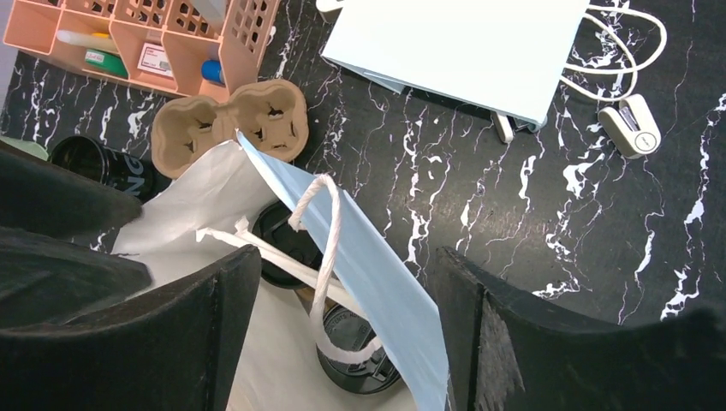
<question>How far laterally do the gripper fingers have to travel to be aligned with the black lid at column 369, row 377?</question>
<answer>The off-center distance of the black lid at column 369, row 377 from the gripper centerline is 0.5 in right.</answer>
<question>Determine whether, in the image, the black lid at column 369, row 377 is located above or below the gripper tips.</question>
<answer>The black lid at column 369, row 377 appears below the gripper tips in the image.</answer>
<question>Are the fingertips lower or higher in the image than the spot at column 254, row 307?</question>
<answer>In the image, the fingertips appear higher than the spot at column 254, row 307.</answer>
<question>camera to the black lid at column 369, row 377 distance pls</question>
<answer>The camera's distance to the black lid at column 369, row 377 comes out to 13.1 in.</answer>
